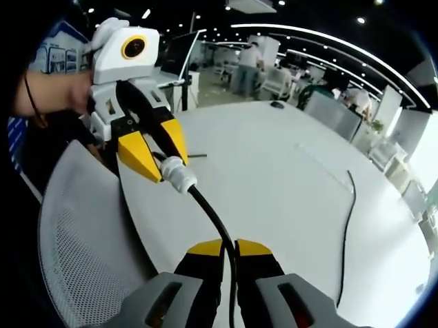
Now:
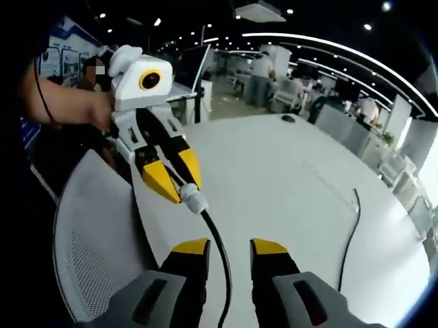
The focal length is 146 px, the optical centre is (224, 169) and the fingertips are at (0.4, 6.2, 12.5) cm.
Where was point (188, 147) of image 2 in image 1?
[173, 117]
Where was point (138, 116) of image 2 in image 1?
[119, 88]
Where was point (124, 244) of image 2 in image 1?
[114, 244]
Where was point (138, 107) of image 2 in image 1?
[119, 79]
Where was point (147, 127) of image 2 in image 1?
[127, 100]
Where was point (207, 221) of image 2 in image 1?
[198, 199]
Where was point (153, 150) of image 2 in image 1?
[132, 122]
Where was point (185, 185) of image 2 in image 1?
[167, 159]
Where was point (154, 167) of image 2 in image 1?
[131, 139]
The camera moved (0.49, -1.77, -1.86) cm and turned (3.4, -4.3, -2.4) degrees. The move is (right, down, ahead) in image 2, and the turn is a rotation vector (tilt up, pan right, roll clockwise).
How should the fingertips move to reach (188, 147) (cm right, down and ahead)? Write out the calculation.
Same point in image 1: (173, 117)
Lens distortion: too large to triangulate
Estimated depth ≈ 16.7 cm
Right of the camera = (x - centre x) * depth / focal length = (188 - 224) * 16.7 / 146 = -4.1 cm
Down from the camera = (y - centre y) * depth / focal length = (147 - 169) * 16.7 / 146 = -2.5 cm
From the fingertips = (right, down, depth) - fingertips = (-4.1, -2.5, 16.7) - (0.4, 6.2, 12.5) = (-4.5, -8.7, 4.2) cm
Is that point where the fingertips would close? no
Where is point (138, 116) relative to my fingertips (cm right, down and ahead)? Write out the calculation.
Same point in image 1: (119, 88)
Lens distortion: too large to triangulate
Estimated depth ≈ 16.5 cm
Right of the camera ≈ -11.7 cm
Down from the camera ≈ -7.3 cm
From the fingertips = (right, down, depth) - fingertips = (-11.7, -7.3, 16.5) - (0.4, 6.2, 12.5) = (-12.1, -13.5, 4.0) cm
Is that point where the fingertips would close? no
